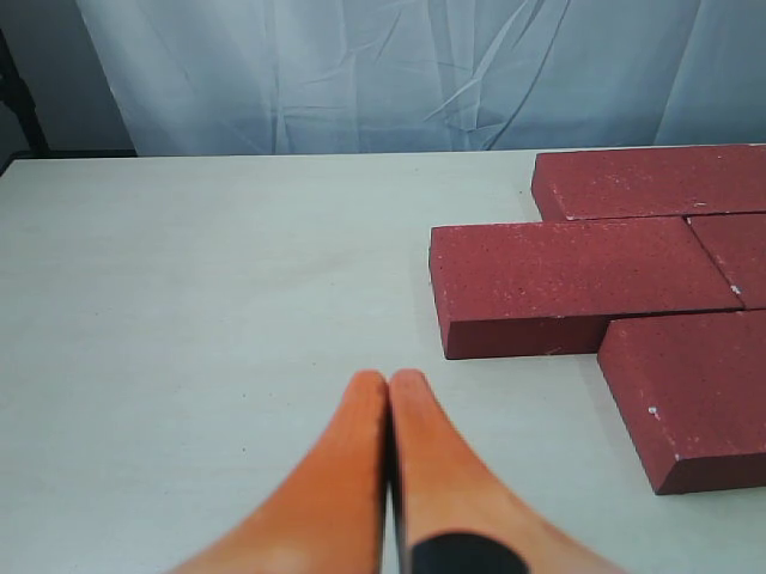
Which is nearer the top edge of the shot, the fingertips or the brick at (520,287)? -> The brick at (520,287)
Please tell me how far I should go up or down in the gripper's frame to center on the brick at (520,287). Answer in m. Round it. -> Down: 0.12 metres
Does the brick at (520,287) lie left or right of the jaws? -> Right
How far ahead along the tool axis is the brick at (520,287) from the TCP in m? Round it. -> ~0.35 metres
